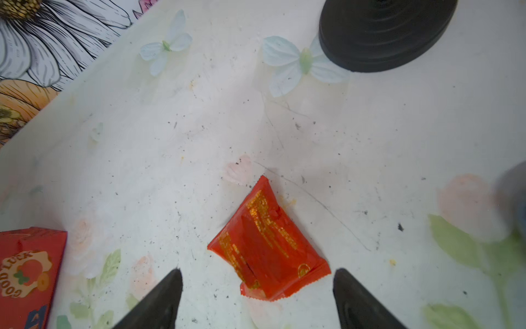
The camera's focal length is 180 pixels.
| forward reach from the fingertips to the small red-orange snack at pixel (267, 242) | 5.4 cm. |
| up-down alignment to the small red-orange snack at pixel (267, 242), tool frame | Down: 3.2 cm. |
